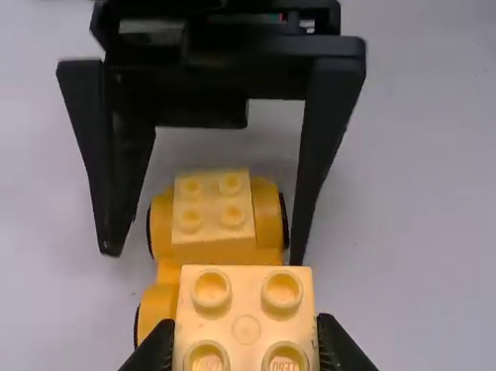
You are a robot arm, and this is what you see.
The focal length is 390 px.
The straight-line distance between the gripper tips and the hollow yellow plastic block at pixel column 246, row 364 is 1 cm.
